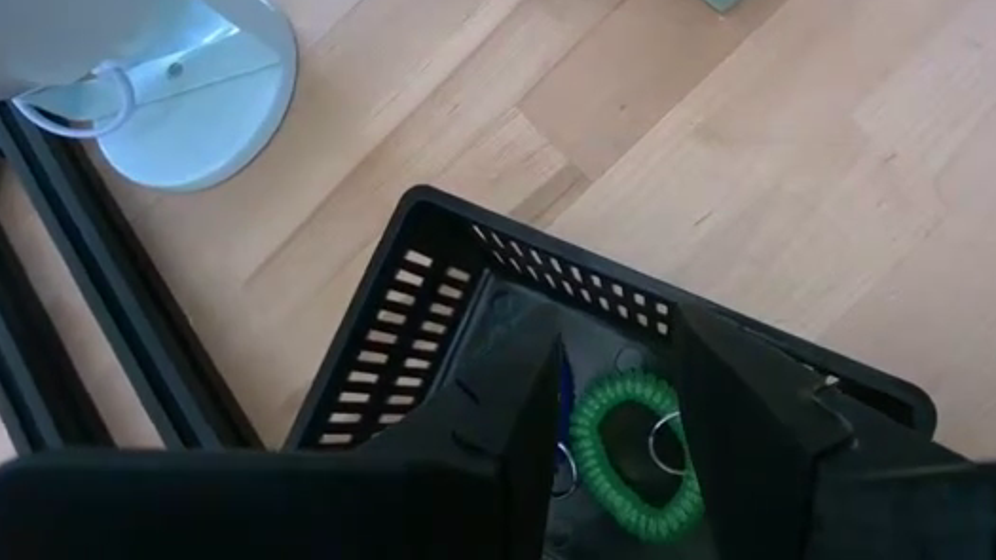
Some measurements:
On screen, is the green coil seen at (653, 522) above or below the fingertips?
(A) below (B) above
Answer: A
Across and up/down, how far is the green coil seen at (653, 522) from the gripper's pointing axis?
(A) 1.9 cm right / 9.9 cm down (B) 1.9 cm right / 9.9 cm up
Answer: A
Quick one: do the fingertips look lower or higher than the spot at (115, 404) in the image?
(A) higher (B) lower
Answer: A
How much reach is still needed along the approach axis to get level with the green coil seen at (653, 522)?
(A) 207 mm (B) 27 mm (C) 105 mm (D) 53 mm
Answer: D
